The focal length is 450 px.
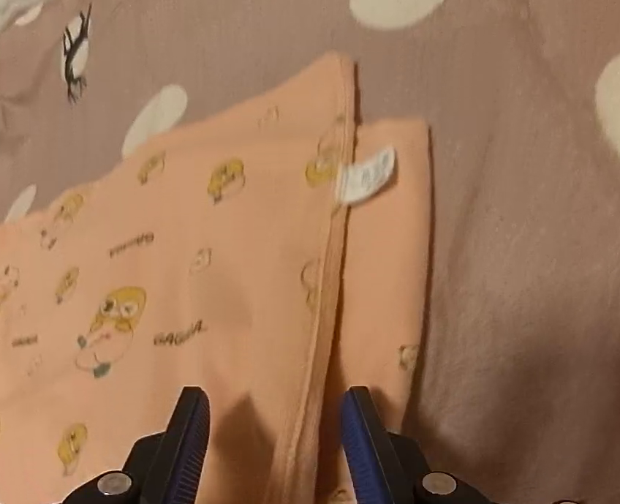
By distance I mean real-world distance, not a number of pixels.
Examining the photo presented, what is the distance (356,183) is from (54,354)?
0.176 m

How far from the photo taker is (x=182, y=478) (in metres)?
0.080

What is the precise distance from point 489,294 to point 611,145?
0.245 feet

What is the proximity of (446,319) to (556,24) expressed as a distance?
15.8 centimetres

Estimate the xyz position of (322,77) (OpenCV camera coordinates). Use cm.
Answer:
(0.8, -9.2, 22.5)

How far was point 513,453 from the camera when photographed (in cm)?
9.9

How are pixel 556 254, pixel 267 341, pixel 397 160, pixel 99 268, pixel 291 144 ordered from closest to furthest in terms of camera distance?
pixel 556 254 < pixel 267 341 < pixel 397 160 < pixel 291 144 < pixel 99 268

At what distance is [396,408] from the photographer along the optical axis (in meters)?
0.116

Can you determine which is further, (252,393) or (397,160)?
(397,160)

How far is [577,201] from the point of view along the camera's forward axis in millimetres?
127

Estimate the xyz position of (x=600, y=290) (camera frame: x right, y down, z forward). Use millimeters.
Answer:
(84, 10, 110)

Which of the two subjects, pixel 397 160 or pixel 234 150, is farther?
pixel 234 150

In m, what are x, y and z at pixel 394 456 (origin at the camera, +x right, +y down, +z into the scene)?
(0.018, 0.042, 0.085)

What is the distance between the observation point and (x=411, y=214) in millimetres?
149

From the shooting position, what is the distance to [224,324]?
0.517 feet

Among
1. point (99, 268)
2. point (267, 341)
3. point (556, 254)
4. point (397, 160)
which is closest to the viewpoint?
point (556, 254)

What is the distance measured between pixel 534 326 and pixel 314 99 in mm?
152

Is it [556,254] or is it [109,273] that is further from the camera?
[109,273]

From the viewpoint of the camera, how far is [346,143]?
0.183 metres

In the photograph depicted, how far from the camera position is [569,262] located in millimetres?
119

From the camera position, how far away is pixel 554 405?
0.101m

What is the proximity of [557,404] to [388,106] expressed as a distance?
0.484 feet

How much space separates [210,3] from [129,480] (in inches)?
13.00
